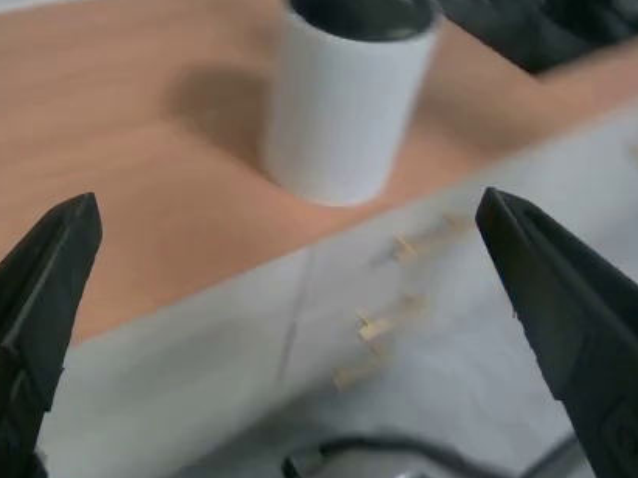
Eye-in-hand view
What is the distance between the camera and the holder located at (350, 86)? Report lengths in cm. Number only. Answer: 46
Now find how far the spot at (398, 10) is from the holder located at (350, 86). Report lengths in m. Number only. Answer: 0.09
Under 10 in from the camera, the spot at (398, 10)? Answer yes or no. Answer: no
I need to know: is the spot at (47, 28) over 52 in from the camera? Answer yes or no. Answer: no
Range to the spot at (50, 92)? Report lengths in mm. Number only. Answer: 623
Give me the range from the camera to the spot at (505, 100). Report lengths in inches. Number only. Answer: 31
